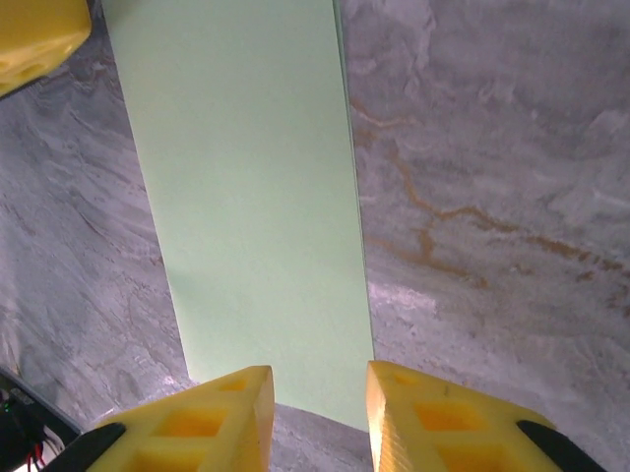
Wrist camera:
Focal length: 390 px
[INFO] estimated 3D distance, the spot at pixel <213, 114> to the spot at pixel <466, 72> (cm): 8.7
[INFO] the spot at pixel <213, 114> depth (from camera) (cm): 13.8
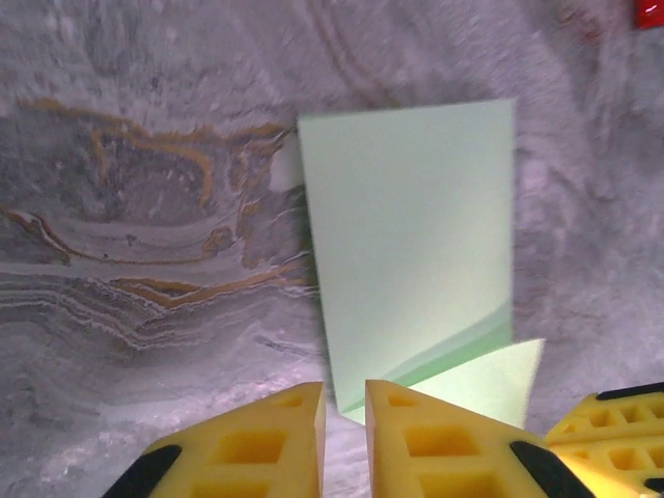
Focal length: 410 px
[INFO] estimated 3D distance, the spot at pixel <268, 277> to the spot at pixel <134, 80> (cm): 6.3
[INFO] the spot at pixel <402, 65> depth (from camera) (cm): 14.5
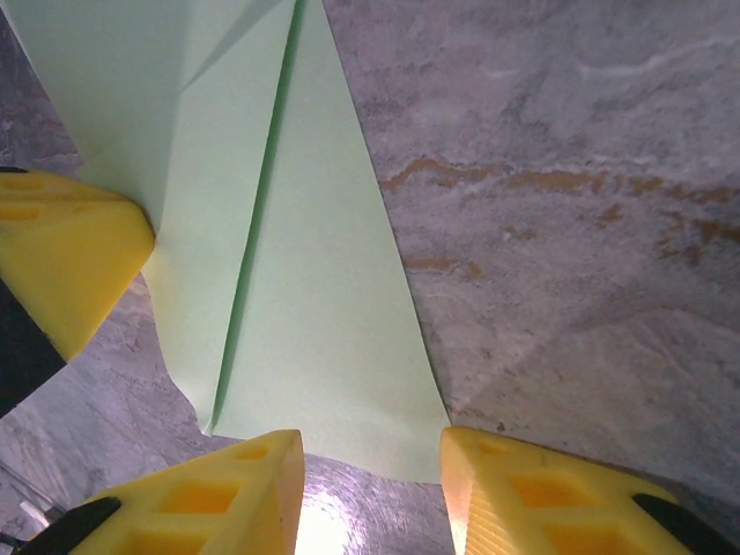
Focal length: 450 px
[INFO] estimated 3D distance, the spot at pixel <415, 458> to the spot at pixel <557, 46> (cm): 8.4
[INFO] the spot at pixel <652, 430> depth (from camera) (cm): 6.7
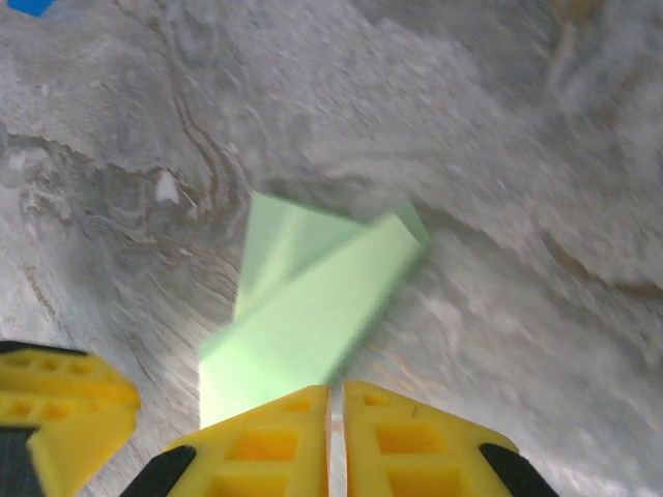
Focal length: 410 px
[INFO] estimated 3D distance, the spot at pixel <539, 425> to the spot at pixel <146, 346> (cm): 21.5
[INFO] the spot at pixel <238, 226> depth (from camera) (cm): 19.1
